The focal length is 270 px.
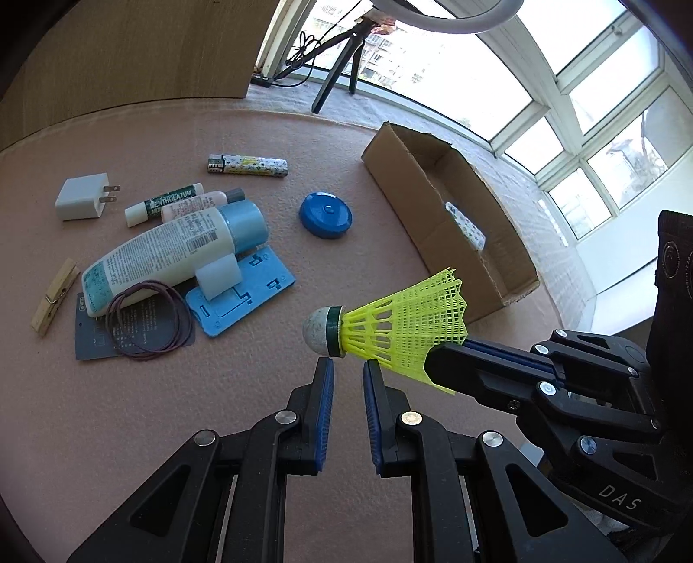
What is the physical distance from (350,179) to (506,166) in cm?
98.0

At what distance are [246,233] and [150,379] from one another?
119 millimetres

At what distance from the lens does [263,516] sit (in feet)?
0.13

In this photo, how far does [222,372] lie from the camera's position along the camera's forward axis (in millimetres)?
152

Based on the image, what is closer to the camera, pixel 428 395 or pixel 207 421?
pixel 207 421

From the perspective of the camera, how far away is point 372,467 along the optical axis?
0.17 m

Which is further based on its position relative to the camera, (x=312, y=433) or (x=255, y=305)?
(x=255, y=305)

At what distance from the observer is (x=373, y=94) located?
485 mm

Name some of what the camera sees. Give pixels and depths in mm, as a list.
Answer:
- table [243, 390]: 153 mm

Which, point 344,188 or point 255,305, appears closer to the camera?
point 255,305

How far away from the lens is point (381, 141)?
0.935ft

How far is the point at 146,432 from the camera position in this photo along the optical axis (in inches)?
4.34

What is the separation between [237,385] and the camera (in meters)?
0.15

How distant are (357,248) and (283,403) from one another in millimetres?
154

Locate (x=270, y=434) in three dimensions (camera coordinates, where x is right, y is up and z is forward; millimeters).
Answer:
(-23, -41, 70)

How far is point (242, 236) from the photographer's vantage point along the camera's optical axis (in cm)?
17.2

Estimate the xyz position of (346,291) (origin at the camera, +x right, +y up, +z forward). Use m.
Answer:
(-0.001, 0.003, 0.222)

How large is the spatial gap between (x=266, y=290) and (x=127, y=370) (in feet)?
0.37
